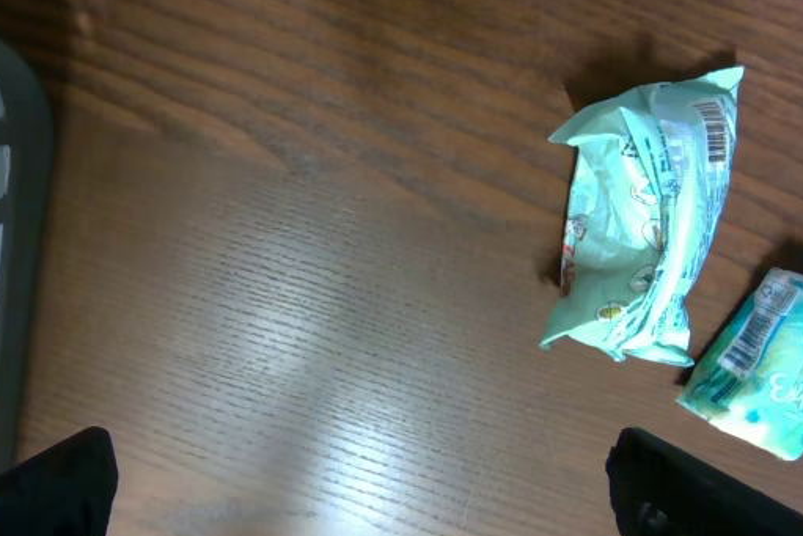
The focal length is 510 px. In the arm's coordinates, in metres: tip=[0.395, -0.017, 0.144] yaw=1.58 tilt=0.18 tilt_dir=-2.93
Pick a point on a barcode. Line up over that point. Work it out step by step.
Barcode: at (709, 110)
Spot straight below the gripper: (369, 260)
Error right in the picture: about 0.128 m
Error up in the picture: about 0.068 m
Picture right, in the arm's axes = (cos(yaw), sin(yaw)) = (cos(1.58), sin(1.58)) = (-0.009, 1.000)
Picture up, in the arm's axes = (-sin(yaw), cos(yaw)) = (-1.000, -0.009)
Move = error right * picture right + error up * picture up = 0.128 * (-0.009, 1.000) + 0.068 * (-1.000, -0.009) = (-0.069, 0.127) m
Target = tip + move = (0.395, -0.017) + (-0.069, 0.127) = (0.326, 0.110) m
Distance to move = sqrt((-0.069)^2 + 0.127^2) = 0.145 m
Lined up to begin with (within 0.02 m)? 0.145 >= 0.02, so no
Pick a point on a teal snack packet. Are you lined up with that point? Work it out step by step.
Teal snack packet: at (654, 137)
Spot straight below the gripper: (369, 260)
Error right in the picture: about 0.102 m
Error up in the picture: about 0.058 m
Picture right, in the arm's axes = (cos(yaw), sin(yaw)) = (cos(1.58), sin(1.58)) = (-0.009, 1.000)
Picture up, in the arm's axes = (-sin(yaw), cos(yaw)) = (-1.000, -0.009)
Move = error right * picture right + error up * picture up = 0.102 * (-0.009, 1.000) + 0.058 * (-1.000, -0.009) = (-0.059, 0.101) m
Target = tip + move = (0.395, -0.017) + (-0.059, 0.101) = (0.336, 0.084) m
Distance to move = sqrt((-0.059)^2 + 0.101^2) = 0.117 m
Lined up (within 0.02 m)? 0.117 >= 0.02, so no
